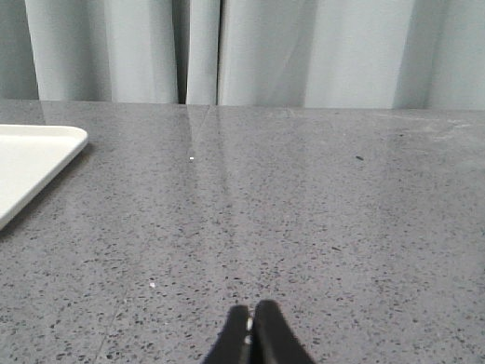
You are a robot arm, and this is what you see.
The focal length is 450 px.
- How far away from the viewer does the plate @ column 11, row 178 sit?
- approx. 378 mm
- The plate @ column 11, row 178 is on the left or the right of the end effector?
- left
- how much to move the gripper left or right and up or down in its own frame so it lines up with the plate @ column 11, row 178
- left by 198 mm and down by 35 mm
